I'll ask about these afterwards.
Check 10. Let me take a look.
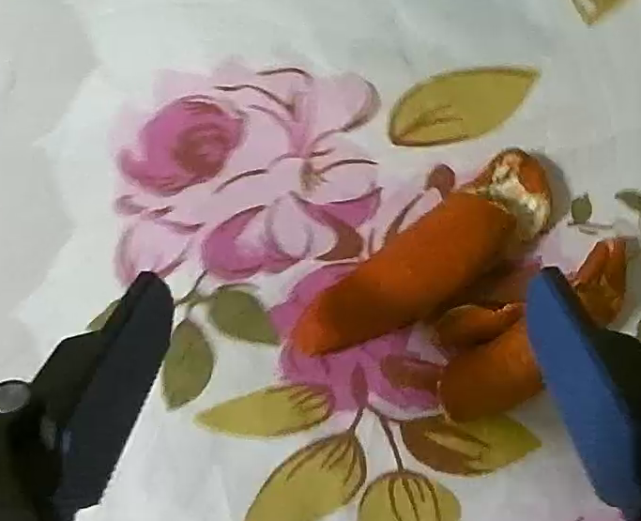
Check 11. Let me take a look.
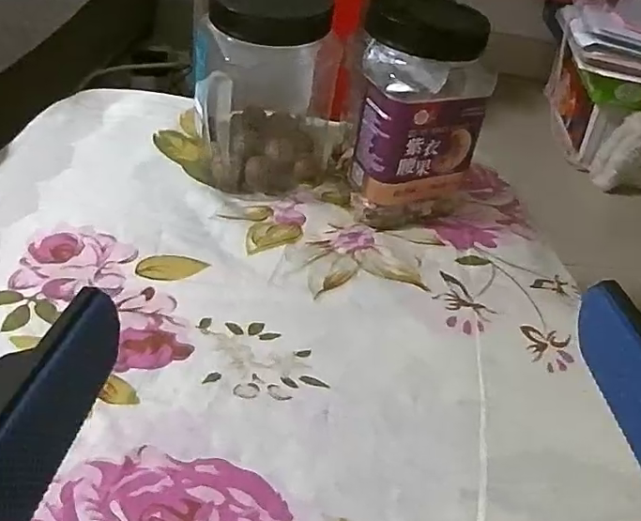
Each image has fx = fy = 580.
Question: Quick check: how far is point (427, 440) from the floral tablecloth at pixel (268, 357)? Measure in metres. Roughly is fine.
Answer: 0.11 meters

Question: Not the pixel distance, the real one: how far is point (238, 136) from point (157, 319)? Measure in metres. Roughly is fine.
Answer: 0.16 meters

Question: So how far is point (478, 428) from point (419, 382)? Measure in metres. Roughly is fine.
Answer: 0.05 meters

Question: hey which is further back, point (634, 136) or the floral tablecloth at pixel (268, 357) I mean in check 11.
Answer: point (634, 136)

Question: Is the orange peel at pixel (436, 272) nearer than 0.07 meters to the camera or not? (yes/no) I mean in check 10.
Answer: no

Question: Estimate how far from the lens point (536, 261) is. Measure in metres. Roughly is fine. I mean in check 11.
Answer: 0.45 meters

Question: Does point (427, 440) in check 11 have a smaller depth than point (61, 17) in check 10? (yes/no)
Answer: no

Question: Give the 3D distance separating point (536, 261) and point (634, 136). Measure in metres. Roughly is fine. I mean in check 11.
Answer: 0.59 meters

